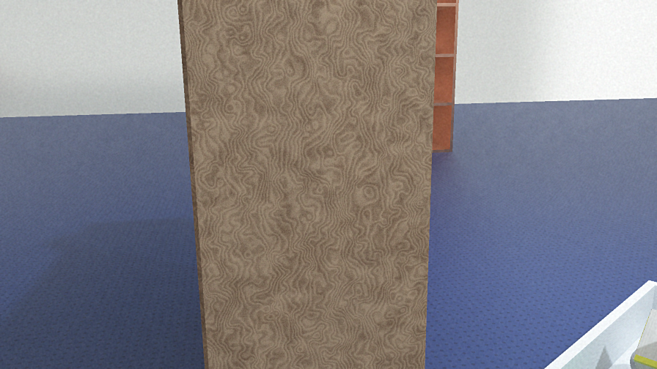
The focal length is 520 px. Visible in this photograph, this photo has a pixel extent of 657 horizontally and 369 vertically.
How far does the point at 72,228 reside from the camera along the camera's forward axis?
1.378 metres

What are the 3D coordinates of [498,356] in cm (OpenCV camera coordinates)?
(24.6, 25.0, 75.6)

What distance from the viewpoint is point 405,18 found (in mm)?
387

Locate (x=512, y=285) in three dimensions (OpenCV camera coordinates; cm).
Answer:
(35.1, 19.3, 99.2)

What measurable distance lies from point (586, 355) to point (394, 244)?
38.2 centimetres

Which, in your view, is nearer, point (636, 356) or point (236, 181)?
point (236, 181)

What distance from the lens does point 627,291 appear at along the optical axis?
964 mm

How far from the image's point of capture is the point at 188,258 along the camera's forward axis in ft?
3.774

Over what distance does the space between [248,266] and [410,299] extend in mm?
140

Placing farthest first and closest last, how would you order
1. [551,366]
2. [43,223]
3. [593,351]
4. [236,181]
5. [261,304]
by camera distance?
[43,223], [593,351], [551,366], [261,304], [236,181]

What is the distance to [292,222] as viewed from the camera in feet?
1.335

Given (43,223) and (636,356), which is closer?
(636,356)

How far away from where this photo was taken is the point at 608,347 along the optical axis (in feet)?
2.309

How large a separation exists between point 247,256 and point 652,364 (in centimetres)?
49.6

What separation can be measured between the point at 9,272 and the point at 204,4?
977 mm

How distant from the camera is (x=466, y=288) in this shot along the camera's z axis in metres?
0.985

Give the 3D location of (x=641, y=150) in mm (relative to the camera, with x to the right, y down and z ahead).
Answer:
(1458, -159, 2427)

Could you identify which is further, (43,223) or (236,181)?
(43,223)

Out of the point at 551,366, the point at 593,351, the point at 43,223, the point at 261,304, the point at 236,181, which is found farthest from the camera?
the point at 43,223

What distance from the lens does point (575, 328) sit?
2.733 feet

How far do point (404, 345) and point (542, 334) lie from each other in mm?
464

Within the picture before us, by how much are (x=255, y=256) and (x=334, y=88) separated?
143 mm

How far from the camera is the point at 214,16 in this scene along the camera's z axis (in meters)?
0.363
